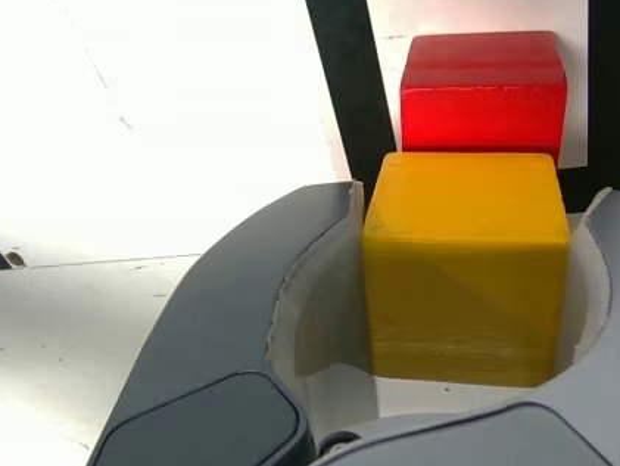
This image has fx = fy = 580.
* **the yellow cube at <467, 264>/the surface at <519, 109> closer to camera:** The yellow cube at <467, 264>
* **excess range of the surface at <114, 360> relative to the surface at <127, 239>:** 5.4 cm
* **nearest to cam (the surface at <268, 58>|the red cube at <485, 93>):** The red cube at <485, 93>
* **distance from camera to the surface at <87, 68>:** 20.3 cm
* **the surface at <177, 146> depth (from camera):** 21.4 cm
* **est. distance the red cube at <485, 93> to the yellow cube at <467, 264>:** 5.0 cm
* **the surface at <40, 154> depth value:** 23.1 cm
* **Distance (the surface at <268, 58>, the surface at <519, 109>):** 8.5 cm
